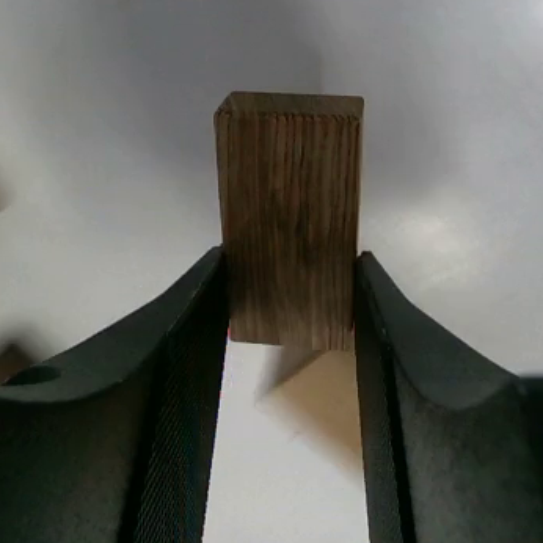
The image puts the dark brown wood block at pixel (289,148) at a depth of 12.2 cm.
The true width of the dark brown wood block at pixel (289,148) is 2.8 cm.
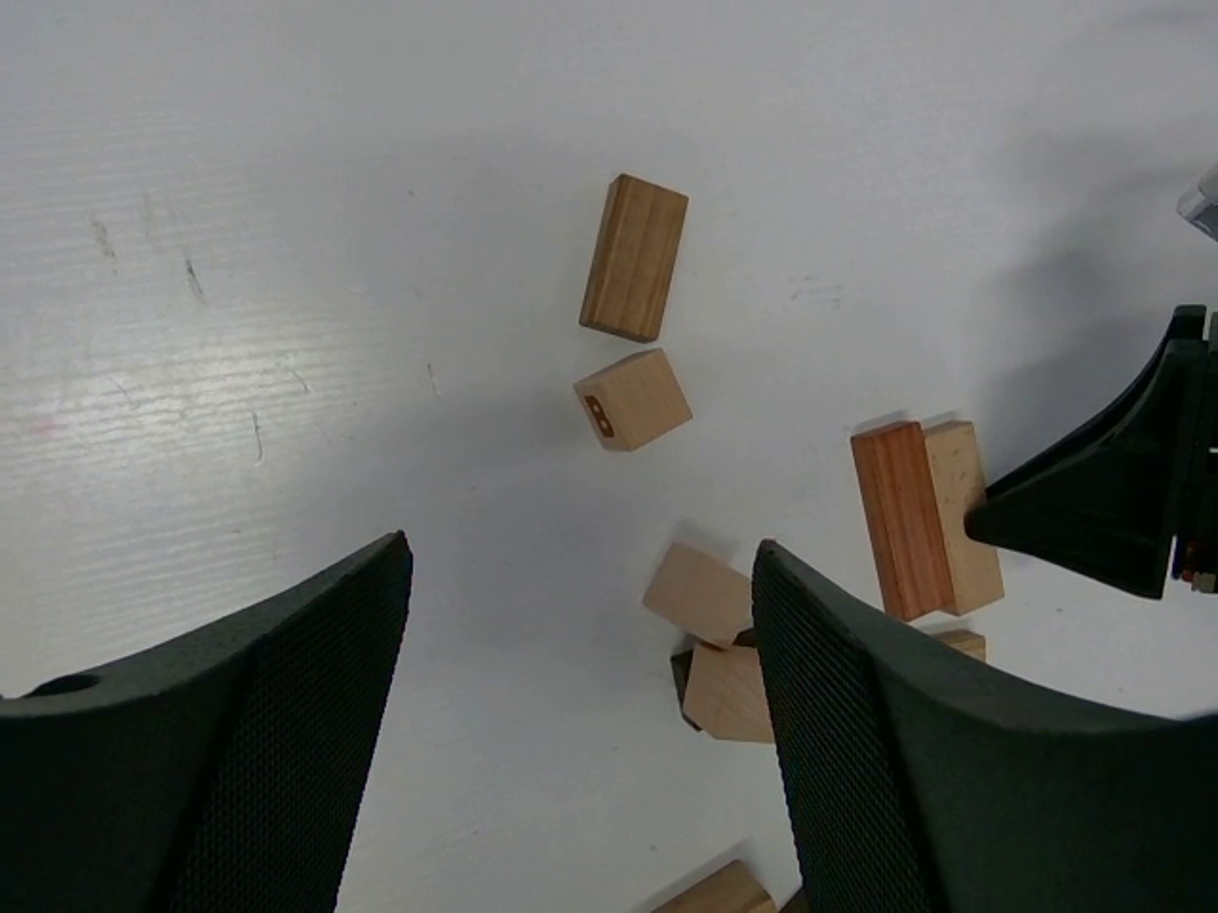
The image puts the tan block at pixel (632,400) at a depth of 27.5 cm.
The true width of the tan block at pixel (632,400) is 3.6 cm.
